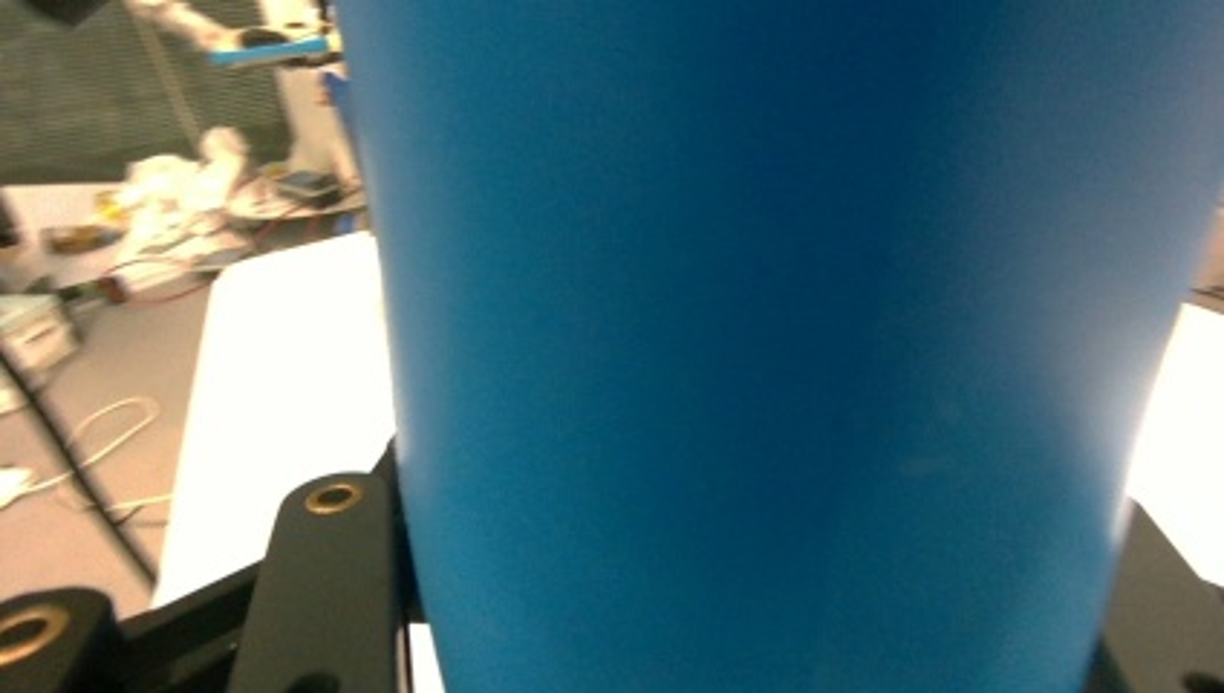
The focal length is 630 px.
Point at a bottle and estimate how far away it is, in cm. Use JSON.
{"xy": [752, 333], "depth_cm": 4.3}
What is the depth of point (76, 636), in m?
0.062
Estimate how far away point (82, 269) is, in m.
2.183
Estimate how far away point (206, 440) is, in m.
0.350
